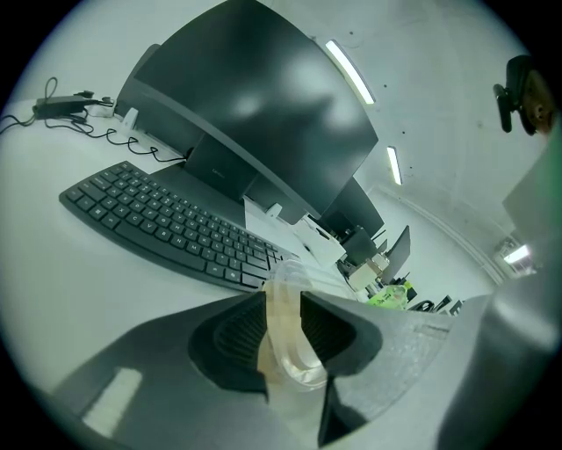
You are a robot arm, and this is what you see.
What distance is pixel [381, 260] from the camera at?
48.3 cm.
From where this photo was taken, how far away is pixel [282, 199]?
47.5 cm.
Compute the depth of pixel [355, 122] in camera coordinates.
25.7 cm.
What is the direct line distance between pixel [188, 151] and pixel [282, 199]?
33.2 cm.
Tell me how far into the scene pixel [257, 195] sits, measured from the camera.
44.8 cm.
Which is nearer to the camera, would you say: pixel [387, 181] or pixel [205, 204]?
Pixel [205, 204].
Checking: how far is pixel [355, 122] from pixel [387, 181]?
425.8 cm.
